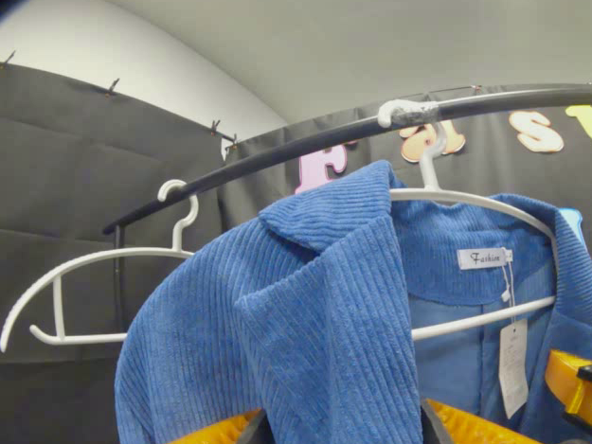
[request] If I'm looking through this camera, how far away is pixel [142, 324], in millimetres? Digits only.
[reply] 137
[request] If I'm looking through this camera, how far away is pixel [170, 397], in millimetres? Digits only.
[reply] 118
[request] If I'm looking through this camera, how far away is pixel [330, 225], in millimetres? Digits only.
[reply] 138
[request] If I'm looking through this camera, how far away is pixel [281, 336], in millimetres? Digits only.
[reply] 121
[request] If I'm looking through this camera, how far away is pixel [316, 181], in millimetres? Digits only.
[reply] 1167
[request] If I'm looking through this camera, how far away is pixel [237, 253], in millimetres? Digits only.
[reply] 158
